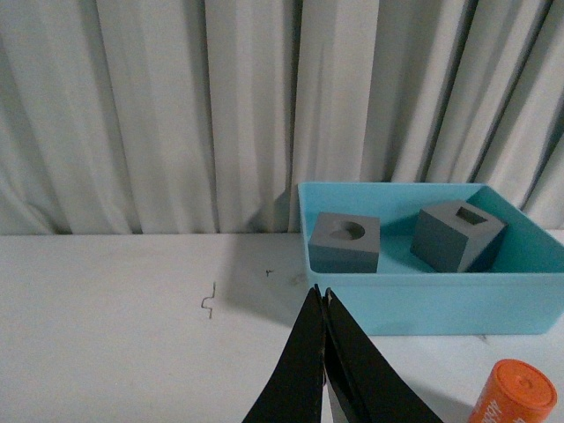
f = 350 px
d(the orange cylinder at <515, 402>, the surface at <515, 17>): 18 inches
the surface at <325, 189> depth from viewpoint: 23 inches
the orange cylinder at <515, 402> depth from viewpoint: 11 inches
